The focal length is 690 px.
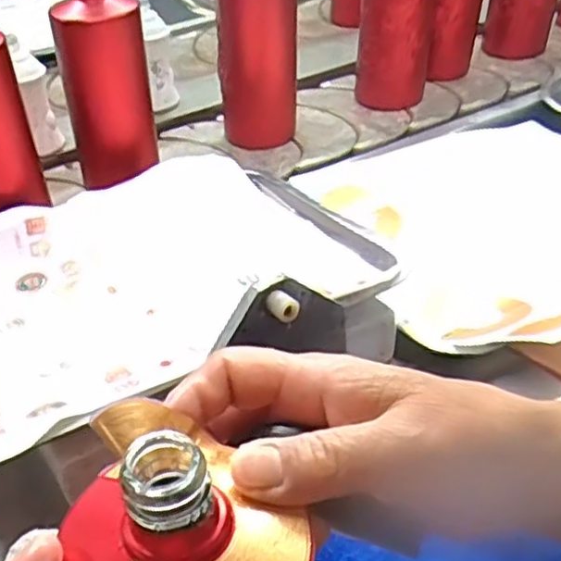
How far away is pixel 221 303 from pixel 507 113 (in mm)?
475

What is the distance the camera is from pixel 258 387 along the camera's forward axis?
0.247 m

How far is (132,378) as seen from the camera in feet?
1.453

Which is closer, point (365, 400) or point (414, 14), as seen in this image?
point (365, 400)

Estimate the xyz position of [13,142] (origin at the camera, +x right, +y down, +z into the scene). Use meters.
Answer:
(-0.241, -0.124, 0.623)

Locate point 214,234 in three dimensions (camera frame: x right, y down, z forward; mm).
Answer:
(-59, -40, 619)

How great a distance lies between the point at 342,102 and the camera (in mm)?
904

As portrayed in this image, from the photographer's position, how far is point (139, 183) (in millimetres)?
686

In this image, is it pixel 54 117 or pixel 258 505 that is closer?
pixel 258 505

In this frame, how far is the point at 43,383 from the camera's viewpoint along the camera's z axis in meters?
0.457

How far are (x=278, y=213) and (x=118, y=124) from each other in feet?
0.648

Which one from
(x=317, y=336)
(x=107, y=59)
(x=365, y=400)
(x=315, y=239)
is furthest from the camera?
(x=107, y=59)

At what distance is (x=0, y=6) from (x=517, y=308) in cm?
93.1

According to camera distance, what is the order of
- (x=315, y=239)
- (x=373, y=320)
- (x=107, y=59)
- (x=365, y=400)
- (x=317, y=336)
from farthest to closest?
(x=107, y=59)
(x=315, y=239)
(x=373, y=320)
(x=317, y=336)
(x=365, y=400)

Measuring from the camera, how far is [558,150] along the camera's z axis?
2.625ft

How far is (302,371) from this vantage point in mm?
244

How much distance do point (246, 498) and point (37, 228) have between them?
18.10 inches

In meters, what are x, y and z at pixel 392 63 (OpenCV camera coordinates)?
(0.129, -0.253, 0.858)

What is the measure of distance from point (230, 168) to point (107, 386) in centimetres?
31.7

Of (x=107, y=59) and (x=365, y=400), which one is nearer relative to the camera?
(x=365, y=400)

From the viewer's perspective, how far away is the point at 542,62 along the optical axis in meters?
0.974

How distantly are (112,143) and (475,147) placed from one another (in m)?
0.395

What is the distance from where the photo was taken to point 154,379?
17.41 inches
